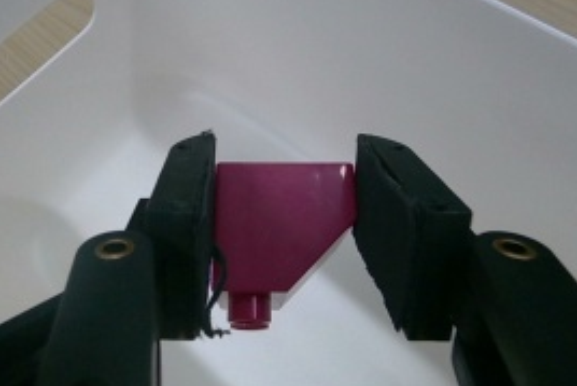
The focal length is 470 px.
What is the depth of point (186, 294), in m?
0.077
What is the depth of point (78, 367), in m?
0.049
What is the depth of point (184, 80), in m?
0.290
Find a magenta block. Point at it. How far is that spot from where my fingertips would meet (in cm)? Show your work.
Where the fingertips would meet: at (281, 175), depth ≈ 11.2 cm
Magenta block: at (278, 223), depth ≈ 9.7 cm
Forward = object depth - fingertip depth = 9.7 - 11.2 = -1.5 cm
Right of the fingertips ≈ -0.2 cm
Down from the fingertips ≈ 0.9 cm
Total distance = sqrt(forward^2 + right^2 + down^2) = sqrt((-1.5)^2 + (-0.2)^2 + 0.9^2) = 1.8 cm
